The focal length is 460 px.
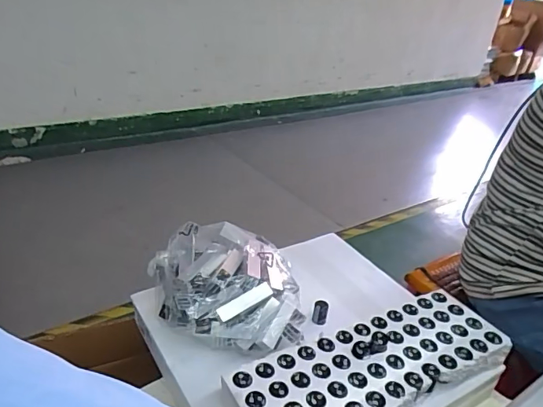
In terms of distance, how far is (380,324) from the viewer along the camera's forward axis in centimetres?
66.6

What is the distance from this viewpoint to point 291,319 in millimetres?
645

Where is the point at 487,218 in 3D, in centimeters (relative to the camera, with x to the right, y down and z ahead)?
(42.3, 3.0, 91.3)

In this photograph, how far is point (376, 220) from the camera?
2404mm

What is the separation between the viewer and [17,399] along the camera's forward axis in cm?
17.5

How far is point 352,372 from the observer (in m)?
0.58

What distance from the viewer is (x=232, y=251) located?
26.94 inches

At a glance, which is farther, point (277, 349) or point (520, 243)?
point (520, 243)

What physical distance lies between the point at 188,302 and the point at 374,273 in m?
0.38

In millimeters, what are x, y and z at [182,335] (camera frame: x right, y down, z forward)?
(-132, 196, 671)

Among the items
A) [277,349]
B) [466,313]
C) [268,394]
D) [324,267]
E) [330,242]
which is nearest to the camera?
[268,394]

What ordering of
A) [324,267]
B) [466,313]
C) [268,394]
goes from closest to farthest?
1. [268,394]
2. [466,313]
3. [324,267]

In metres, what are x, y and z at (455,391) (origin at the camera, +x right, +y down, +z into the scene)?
(0.249, 0.256, 0.630)

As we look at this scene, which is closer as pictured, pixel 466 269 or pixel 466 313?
pixel 466 313

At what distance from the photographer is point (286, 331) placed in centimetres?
62.6

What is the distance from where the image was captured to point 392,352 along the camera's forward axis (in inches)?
24.12

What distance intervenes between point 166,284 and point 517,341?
64.3cm

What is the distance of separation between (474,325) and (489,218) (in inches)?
11.75

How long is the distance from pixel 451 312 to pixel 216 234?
0.38 m

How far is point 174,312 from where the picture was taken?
0.68m

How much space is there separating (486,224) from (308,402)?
1.874 feet

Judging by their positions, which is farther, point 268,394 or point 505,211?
point 505,211

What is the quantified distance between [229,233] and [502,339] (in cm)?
42.4
